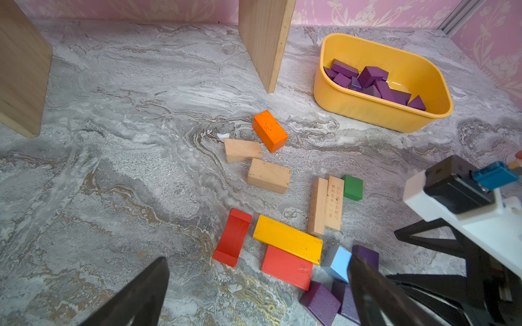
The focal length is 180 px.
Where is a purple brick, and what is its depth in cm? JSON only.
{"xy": [319, 301], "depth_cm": 20.1}
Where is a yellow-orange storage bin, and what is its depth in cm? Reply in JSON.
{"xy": [416, 77], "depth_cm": 39.9}
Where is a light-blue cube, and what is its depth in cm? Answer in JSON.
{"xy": [334, 264], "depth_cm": 21.9}
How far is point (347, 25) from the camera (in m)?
0.560
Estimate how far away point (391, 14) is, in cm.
55.8
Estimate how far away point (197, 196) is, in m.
0.264
